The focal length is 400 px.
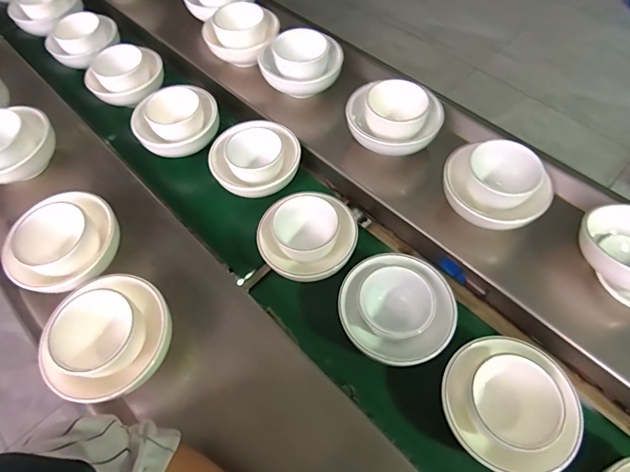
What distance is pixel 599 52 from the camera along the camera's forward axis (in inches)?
75.83

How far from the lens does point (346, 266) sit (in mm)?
453

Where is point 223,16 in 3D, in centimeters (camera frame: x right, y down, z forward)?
(-13.6, -32.8, 60.0)

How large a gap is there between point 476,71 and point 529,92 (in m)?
0.259

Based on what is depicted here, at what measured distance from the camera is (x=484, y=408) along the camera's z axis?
0.398 m

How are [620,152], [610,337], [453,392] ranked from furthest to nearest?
[620,152] > [610,337] > [453,392]

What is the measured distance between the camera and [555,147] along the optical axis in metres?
1.571

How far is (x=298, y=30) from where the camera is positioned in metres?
0.570

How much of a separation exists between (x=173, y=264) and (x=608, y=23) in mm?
2506

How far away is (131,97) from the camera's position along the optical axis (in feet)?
2.019

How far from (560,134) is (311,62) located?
152.2cm

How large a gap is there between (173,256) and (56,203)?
0.133 metres

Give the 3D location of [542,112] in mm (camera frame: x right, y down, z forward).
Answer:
(991, -538, 1753)

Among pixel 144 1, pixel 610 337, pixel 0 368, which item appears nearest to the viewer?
pixel 610 337

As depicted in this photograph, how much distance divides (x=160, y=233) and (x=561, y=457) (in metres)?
0.462

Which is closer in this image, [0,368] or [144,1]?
[144,1]

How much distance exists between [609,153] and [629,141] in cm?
11.3

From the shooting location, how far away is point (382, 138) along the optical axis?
503mm

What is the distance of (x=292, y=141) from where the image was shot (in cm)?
52.6

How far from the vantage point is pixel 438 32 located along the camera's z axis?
6.789 feet

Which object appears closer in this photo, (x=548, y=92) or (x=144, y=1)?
(x=144, y=1)

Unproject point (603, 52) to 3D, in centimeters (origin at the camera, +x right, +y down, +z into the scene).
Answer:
(137.6, -88.0, 192.0)

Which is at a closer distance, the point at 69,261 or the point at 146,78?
the point at 69,261
